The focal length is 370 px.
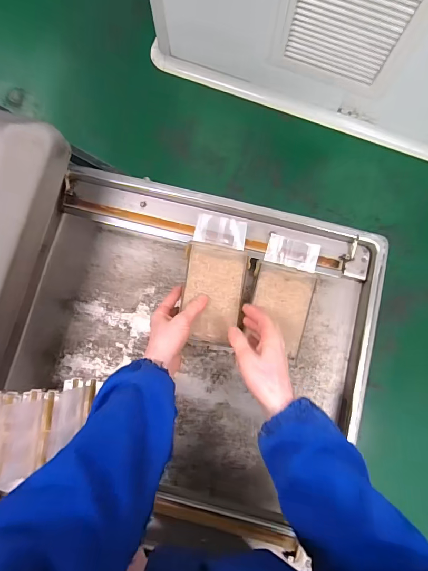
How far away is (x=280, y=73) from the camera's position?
1.427 metres

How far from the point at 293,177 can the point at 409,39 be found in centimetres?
72.6

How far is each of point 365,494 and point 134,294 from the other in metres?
0.460

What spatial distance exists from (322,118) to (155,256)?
1283 mm

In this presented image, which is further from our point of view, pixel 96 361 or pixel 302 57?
pixel 302 57

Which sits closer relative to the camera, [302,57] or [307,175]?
[302,57]

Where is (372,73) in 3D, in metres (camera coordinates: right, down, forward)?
(0.570, -0.761, 1.317)

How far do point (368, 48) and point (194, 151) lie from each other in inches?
29.86

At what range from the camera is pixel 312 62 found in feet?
4.480

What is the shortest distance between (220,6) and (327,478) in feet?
4.813

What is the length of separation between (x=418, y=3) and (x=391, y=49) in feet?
0.546

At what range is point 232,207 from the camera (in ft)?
2.177

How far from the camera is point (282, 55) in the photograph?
53.59 inches

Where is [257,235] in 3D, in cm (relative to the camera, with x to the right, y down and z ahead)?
(7.7, -8.9, 65.1)

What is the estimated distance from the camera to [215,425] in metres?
0.624

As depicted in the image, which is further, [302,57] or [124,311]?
[302,57]

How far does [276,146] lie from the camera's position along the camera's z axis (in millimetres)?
1719

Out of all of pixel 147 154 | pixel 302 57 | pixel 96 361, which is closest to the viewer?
pixel 96 361

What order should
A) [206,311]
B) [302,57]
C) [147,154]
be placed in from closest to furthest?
[206,311] → [302,57] → [147,154]

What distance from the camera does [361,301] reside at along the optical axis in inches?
25.66

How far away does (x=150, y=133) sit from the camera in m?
1.748

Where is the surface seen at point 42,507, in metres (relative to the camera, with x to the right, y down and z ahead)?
(-0.157, 0.202, 0.335)

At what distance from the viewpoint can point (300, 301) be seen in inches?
24.20
